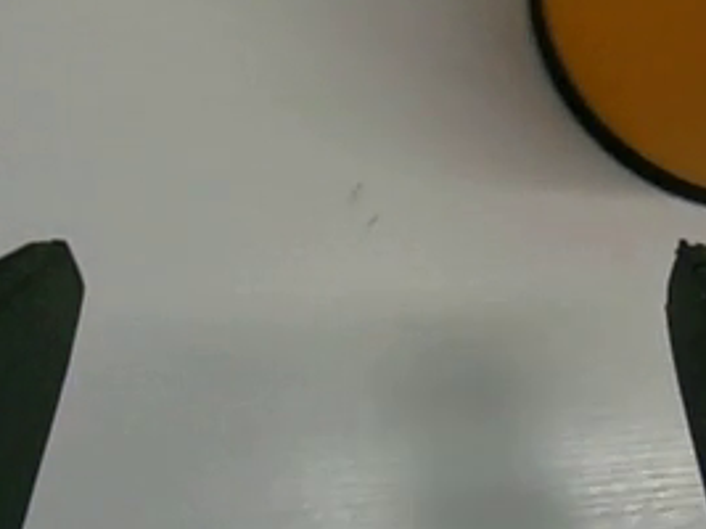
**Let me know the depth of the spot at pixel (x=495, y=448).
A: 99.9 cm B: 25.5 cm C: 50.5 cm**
C: 50.5 cm

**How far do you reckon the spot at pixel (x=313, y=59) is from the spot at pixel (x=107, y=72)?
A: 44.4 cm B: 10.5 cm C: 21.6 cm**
B: 10.5 cm

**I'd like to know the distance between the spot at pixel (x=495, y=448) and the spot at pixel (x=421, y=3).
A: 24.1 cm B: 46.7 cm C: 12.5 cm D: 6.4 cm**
A: 24.1 cm

